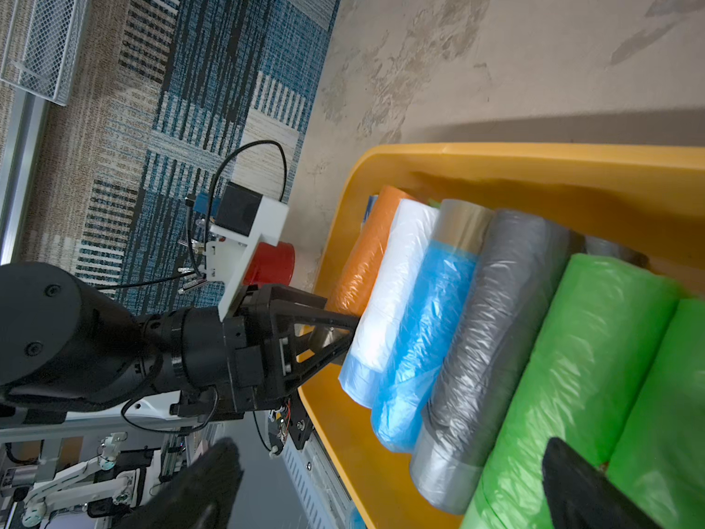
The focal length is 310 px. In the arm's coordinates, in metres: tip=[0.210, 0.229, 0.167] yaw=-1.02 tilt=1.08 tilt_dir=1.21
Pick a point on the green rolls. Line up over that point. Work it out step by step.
Green rolls: at (624, 386)
Going straight down, the gripper lands at: (515, 432)
Gap right in the image ≈ 0.043 m
Gap up in the image ≈ 0.019 m
Image right, in the arm's axes = (cos(yaw), sin(yaw)) = (cos(-1.02), sin(-1.02)) = (0.523, -0.852)
Image up, in the arm's axes = (-sin(yaw), cos(yaw)) = (0.852, 0.523)
Move = gap right × image right + gap up × image up = 0.043 × (0.523, -0.852) + 0.019 × (0.852, 0.523) = (0.039, -0.027) m
New position = tip + move = (0.210, 0.229) + (0.039, -0.027) = (0.249, 0.202) m
Length of the move = √(0.039² + (-0.027)²) = 0.047 m
Lined up before the move (within 0.02 m)? 0.047 ≥ 0.02, so no
